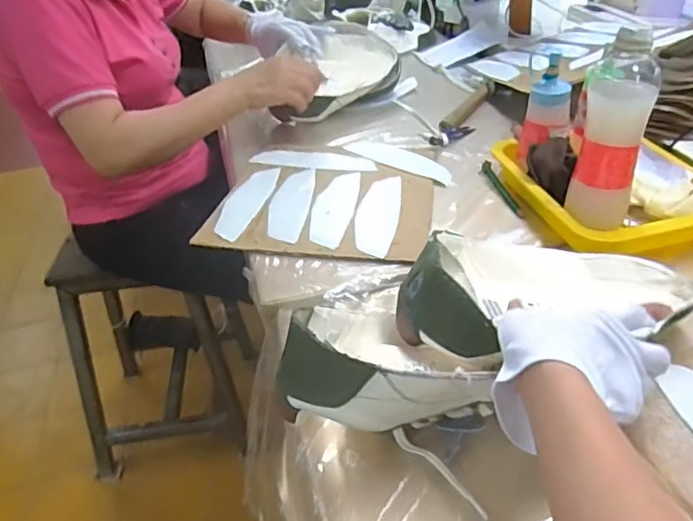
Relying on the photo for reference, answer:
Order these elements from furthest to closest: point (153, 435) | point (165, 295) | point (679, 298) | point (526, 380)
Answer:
point (165, 295) → point (153, 435) → point (679, 298) → point (526, 380)

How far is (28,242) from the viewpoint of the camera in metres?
1.990

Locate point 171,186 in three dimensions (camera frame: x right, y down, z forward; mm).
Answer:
(-289, -122, 977)

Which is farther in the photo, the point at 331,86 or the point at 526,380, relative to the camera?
the point at 331,86

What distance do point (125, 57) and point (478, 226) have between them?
1.777ft

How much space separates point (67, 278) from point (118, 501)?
0.523m

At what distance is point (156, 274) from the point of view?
1064mm

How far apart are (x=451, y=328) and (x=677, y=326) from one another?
0.226 m

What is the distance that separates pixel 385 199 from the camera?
732 millimetres

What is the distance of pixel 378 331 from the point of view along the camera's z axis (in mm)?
539

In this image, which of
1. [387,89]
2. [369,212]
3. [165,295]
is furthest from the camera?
[165,295]

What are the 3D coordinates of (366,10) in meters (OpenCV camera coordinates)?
(0.041, -0.503, 1.193)

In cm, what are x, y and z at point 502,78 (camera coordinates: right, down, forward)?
(24.8, -28.8, 94.0)

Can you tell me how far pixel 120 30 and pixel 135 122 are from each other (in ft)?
0.526

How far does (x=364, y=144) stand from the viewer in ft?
2.792

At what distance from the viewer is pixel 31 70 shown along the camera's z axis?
753mm

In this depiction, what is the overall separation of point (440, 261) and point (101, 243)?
69.9 cm

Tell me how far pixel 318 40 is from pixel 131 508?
991mm

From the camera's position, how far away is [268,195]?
750 mm

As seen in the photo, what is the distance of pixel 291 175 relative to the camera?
792 mm

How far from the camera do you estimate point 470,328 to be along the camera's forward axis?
17.56 inches

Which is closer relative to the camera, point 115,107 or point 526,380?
point 526,380

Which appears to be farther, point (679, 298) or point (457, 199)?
point (457, 199)
